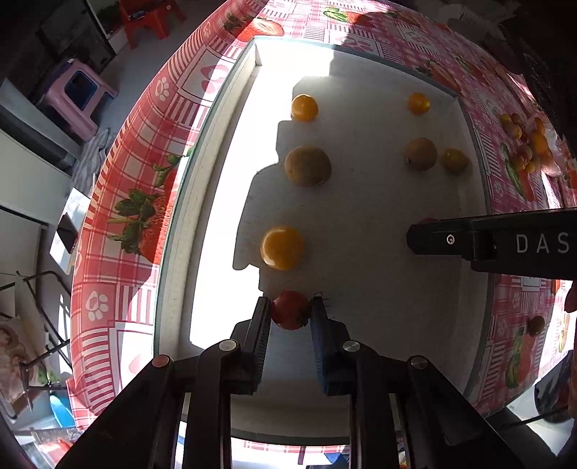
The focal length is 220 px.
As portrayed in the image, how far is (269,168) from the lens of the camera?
0.144m

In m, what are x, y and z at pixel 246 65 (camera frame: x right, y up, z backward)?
(-0.038, 0.154, -0.141)

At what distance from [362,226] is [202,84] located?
0.578ft

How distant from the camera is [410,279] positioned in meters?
0.137

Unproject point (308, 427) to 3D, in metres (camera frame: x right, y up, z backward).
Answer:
(0.011, -0.109, -0.101)

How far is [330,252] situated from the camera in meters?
0.137

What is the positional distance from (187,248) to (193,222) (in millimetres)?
17

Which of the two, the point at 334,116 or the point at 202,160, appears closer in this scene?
the point at 202,160

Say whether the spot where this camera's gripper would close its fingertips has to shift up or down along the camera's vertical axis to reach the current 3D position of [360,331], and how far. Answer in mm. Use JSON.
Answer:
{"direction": "down", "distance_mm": 20}

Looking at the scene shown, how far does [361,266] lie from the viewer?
0.447 ft

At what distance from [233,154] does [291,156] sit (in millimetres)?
47

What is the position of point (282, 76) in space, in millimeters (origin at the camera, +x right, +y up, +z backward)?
(-8, 155, -161)

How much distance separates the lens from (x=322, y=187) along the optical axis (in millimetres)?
143

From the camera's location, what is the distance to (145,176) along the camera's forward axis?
120mm

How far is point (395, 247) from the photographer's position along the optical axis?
14.0 cm

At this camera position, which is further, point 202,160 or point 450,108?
point 450,108

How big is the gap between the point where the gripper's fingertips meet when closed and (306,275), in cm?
2.0

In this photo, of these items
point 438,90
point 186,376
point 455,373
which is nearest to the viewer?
point 186,376

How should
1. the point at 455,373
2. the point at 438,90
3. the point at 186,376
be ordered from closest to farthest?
the point at 186,376 → the point at 455,373 → the point at 438,90

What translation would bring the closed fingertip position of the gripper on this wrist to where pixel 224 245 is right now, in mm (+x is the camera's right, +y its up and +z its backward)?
(-41, 35, -4)

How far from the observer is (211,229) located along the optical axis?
0.135 metres

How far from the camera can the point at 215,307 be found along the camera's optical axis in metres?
0.128

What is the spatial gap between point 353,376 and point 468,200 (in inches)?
6.73

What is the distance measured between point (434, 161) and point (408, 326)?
0.403 feet

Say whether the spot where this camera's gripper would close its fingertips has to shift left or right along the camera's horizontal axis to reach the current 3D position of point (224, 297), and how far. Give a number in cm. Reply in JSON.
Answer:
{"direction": "left", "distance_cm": 4.0}

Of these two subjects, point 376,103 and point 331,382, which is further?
point 376,103

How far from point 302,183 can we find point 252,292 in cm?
7.1
